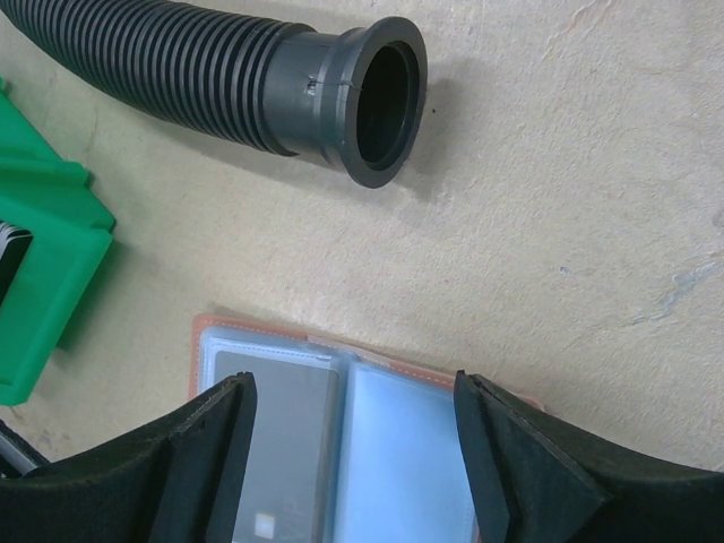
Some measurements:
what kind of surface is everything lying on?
it's a pale, slightly rough surface with some scuffs and marks.
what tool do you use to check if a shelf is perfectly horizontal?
a spirit level
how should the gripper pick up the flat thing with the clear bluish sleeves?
grip an edge gently, don't crease it
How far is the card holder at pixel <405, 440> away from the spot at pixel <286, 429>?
around 5.0 centimetres
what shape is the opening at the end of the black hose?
it's round, with a flared rim around it.
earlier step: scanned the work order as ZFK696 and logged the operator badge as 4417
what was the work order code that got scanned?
ZFK696
